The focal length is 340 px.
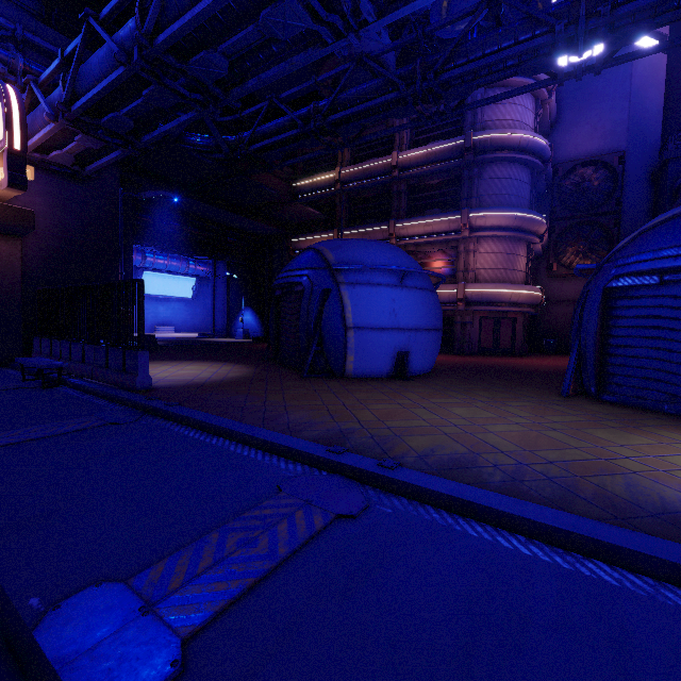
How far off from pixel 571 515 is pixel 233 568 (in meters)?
3.20

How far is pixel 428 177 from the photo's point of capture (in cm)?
2392

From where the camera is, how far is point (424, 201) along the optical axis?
2422cm

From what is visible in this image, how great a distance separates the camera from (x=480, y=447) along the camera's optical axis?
529cm

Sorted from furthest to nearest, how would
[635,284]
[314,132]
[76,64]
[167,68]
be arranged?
1. [314,132]
2. [76,64]
3. [167,68]
4. [635,284]

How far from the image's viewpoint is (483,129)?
856 inches

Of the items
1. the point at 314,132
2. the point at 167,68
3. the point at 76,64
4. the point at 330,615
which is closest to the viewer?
the point at 330,615

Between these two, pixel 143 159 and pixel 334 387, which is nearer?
pixel 334 387

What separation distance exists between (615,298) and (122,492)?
442 inches

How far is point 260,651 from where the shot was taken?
80.0 inches

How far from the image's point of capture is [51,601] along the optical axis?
2342mm

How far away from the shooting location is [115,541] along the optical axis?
2994 millimetres

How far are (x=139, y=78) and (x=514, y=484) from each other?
13776 millimetres

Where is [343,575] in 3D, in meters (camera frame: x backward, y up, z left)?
(-2.67, -1.84, -0.02)

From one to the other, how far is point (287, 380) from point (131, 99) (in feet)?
34.8

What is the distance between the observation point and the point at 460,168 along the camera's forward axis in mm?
22547

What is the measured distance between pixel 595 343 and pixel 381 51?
1345 cm

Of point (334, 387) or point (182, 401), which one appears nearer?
point (182, 401)

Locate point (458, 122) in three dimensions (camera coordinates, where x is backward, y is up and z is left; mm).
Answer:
(-22859, 14609, -7894)

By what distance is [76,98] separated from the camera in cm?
1138

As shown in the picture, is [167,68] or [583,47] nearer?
[167,68]

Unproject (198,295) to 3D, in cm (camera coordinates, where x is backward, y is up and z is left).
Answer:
(-4559, 606, 1902)

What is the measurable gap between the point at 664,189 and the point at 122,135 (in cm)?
3108
